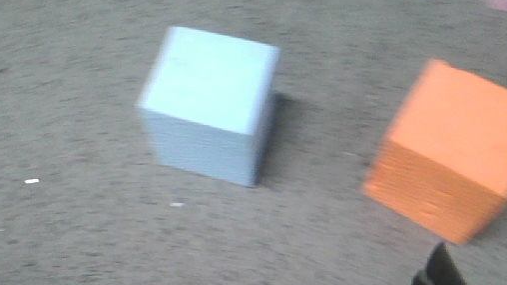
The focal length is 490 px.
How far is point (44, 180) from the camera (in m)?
0.297
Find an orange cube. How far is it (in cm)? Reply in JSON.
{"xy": [450, 166], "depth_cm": 23.3}
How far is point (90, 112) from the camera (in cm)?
31.9
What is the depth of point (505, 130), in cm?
24.3
